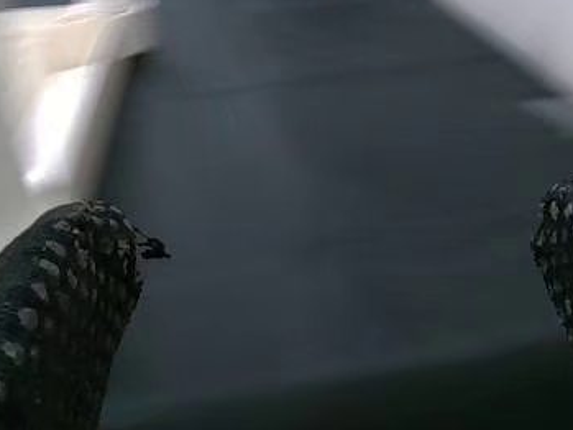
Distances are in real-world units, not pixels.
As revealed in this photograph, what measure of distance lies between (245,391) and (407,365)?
0.055m

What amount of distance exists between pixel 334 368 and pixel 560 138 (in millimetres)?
215

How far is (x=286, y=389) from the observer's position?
22.4 centimetres

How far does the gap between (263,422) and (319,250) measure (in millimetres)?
89

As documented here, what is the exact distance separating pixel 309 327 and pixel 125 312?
0.160 metres

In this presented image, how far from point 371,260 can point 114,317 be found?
20.0cm

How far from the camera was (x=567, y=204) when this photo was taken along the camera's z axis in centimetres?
9.0

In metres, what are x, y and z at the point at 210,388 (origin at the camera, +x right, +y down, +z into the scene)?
(-0.025, 0.057, 0.224)

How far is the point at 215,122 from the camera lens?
397 mm

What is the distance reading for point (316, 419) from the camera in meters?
0.218

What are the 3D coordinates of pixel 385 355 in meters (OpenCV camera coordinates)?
(0.034, 0.048, 0.233)

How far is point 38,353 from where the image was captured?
6.7 cm

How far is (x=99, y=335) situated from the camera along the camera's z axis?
0.270ft

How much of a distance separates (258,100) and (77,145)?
0.129 m

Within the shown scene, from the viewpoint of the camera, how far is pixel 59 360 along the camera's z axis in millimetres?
71

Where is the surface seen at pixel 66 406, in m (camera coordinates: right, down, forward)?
(-0.023, 0.020, 0.071)

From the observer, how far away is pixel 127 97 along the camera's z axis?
1.386 feet

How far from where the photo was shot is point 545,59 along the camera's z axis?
0.432 m
